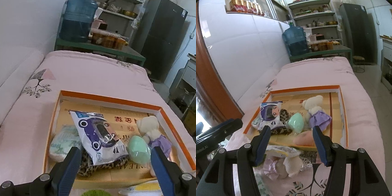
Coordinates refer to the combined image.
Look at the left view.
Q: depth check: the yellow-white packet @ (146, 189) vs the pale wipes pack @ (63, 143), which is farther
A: pale wipes pack
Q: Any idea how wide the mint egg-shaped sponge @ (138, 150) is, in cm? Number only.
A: 3.8
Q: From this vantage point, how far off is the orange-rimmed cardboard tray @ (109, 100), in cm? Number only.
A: 37.2
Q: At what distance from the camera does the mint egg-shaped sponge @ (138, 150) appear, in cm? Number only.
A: 24.0
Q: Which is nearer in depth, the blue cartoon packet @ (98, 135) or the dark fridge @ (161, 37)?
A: blue cartoon packet
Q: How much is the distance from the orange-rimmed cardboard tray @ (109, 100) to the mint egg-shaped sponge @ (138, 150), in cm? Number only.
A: 17.4
